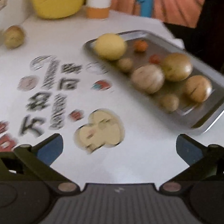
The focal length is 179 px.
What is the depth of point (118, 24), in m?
0.53
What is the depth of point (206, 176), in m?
0.06
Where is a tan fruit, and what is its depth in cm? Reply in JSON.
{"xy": [14, 37], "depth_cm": 32.5}
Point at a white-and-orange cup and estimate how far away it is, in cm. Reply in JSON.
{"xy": [99, 2], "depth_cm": 49.8}
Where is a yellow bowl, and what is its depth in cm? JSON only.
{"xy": [60, 2], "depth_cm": 44.8}
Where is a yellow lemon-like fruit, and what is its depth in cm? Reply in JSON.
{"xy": [110, 45], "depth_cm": 32.6}
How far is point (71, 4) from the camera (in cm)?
47.7
